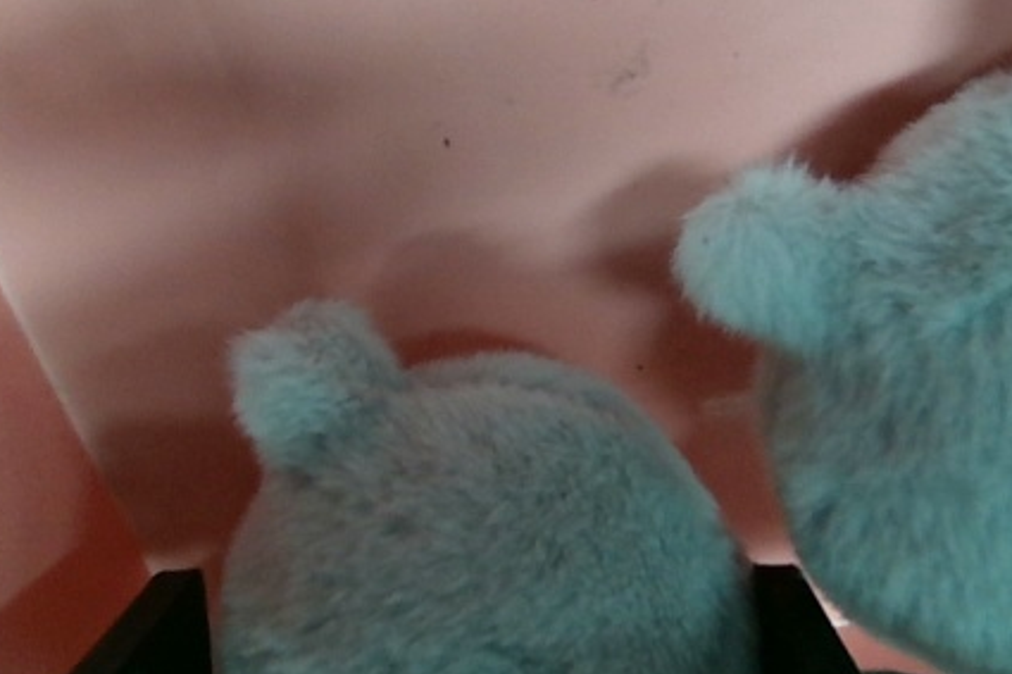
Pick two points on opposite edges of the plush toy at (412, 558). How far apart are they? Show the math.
Physical size: about 7.4 cm
Endpoints: (227, 558), (741, 558)
Size in pixels = 741 - 227 = 514 px
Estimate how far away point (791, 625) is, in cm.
12.8
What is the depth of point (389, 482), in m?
0.126
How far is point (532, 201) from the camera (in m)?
0.155
